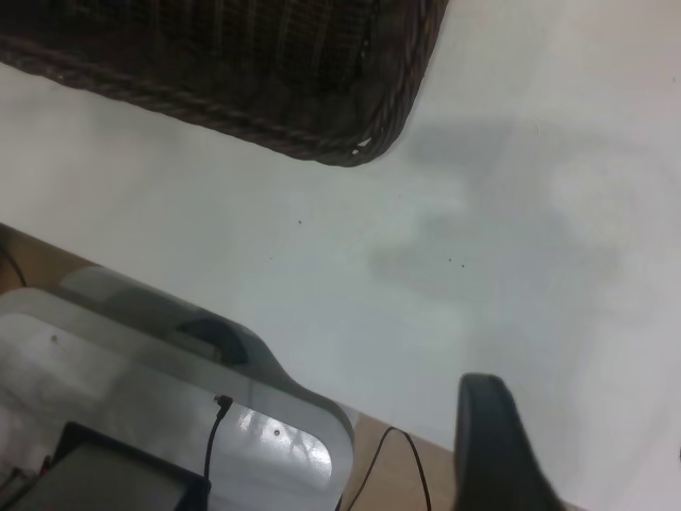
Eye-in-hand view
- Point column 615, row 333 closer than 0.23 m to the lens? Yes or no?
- No
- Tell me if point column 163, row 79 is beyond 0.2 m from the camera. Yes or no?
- Yes
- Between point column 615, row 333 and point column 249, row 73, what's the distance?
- I'd say 0.297 m.
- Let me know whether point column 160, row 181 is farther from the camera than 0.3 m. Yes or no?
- Yes
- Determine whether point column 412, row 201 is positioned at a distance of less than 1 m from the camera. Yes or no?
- Yes
